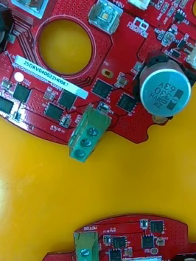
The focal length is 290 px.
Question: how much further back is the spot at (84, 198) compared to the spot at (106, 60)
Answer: About 1.0 in

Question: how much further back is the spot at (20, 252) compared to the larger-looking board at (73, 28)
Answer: About 1.4 in

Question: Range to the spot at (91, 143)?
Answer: About 4.0 in

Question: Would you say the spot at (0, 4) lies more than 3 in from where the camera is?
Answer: Yes

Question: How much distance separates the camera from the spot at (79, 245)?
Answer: About 4.8 in

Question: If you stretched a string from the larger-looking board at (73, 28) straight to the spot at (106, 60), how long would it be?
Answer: About 0.6 in

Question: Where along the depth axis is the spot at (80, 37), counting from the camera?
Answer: About 4.2 in

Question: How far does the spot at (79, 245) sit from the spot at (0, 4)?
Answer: About 3.8 in

